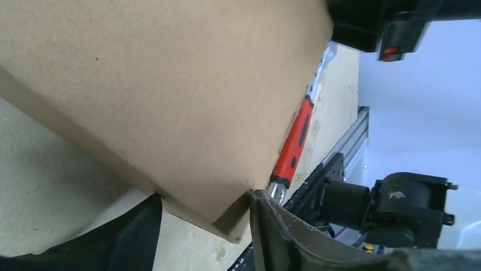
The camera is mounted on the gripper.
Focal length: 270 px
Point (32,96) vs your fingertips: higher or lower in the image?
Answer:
higher
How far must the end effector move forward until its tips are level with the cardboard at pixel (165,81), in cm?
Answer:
1.1 centimetres
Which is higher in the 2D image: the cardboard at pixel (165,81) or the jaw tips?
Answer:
the cardboard at pixel (165,81)
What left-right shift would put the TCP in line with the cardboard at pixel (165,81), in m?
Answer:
0.015 metres left
